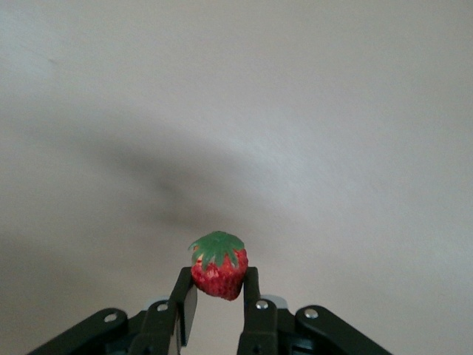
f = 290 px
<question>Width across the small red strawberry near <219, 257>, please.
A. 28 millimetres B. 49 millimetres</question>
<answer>A</answer>
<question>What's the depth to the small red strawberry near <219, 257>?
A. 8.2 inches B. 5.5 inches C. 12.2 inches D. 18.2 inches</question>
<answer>B</answer>
